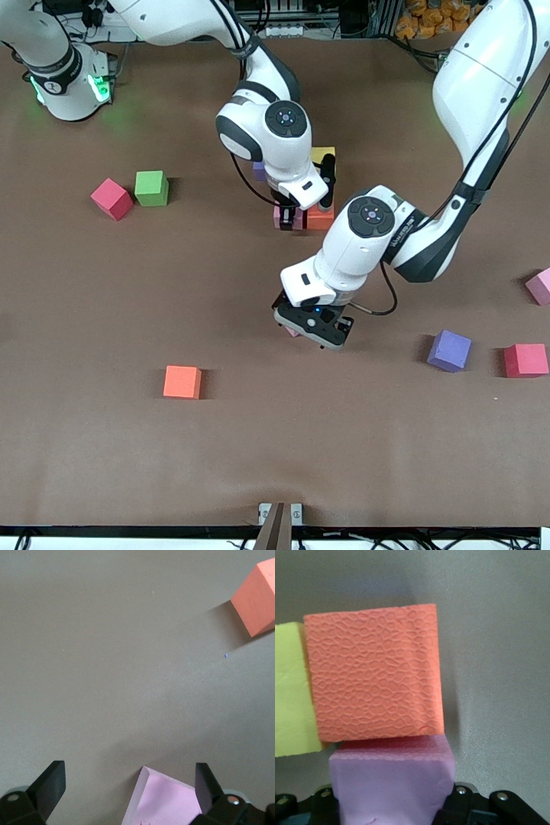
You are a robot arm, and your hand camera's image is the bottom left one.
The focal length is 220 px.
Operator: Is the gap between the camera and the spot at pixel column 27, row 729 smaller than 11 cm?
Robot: no
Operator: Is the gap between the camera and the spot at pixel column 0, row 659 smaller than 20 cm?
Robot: no
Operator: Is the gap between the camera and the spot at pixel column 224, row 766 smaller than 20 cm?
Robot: no
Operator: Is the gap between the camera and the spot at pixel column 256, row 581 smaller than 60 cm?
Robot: yes
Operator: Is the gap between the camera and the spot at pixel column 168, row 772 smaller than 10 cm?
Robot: no
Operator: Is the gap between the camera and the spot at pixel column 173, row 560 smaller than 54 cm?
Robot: yes
